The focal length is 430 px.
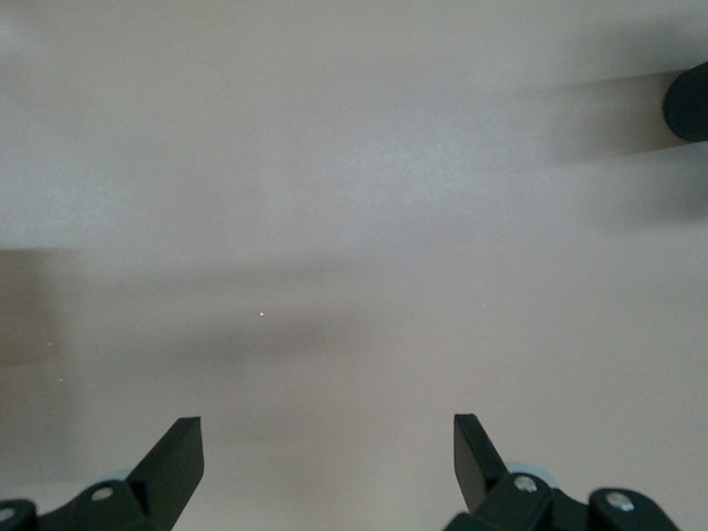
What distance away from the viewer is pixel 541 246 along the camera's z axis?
0.584 meters

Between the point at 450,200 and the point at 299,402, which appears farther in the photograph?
the point at 299,402

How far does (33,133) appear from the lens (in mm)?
576

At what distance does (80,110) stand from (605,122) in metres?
0.703

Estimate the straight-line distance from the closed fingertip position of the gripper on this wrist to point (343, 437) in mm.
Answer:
497

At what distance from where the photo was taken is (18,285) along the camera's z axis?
0.602 meters

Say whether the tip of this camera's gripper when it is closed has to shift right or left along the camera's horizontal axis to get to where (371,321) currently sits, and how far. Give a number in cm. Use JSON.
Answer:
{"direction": "right", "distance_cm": 3.1}

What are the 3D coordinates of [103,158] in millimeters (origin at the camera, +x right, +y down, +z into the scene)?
(-345, -148, 579)

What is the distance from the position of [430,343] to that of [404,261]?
12.2cm

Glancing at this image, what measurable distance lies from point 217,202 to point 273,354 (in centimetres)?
22.5

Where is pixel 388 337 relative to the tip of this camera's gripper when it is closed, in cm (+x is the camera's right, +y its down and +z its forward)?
(5.6, 4.0, 43.9)

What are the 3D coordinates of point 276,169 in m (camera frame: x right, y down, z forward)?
(-0.109, -0.131, 0.577)

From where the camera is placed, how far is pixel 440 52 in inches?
21.85

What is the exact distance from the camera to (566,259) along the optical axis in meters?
0.585

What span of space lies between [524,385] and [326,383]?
0.283 meters

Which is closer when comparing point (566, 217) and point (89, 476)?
point (566, 217)

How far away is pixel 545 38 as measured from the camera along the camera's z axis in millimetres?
550

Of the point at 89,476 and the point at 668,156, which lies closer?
the point at 668,156

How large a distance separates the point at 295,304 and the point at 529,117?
40.3 centimetres

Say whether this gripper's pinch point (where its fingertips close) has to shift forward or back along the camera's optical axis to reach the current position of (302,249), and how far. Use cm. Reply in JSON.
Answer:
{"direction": "forward", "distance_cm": 42.6}

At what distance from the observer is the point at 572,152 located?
1.862ft

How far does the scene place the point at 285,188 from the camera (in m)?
0.580

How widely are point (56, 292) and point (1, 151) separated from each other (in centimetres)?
20.5

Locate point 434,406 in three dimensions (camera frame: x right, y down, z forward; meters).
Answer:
(0.111, 0.200, 0.615)

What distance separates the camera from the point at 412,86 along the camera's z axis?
0.561 meters
